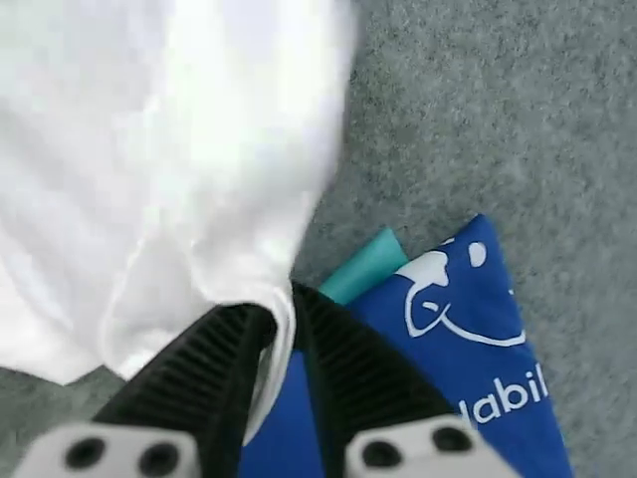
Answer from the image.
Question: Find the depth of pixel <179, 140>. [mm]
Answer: 153 mm.

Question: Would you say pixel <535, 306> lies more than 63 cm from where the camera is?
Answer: Nope.

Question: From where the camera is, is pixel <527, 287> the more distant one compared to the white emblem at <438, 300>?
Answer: Yep.

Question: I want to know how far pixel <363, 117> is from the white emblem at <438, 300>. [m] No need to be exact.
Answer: 0.09 m.

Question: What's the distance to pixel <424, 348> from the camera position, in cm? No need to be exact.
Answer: 20 cm.

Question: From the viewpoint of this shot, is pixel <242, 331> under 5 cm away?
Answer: Nope.

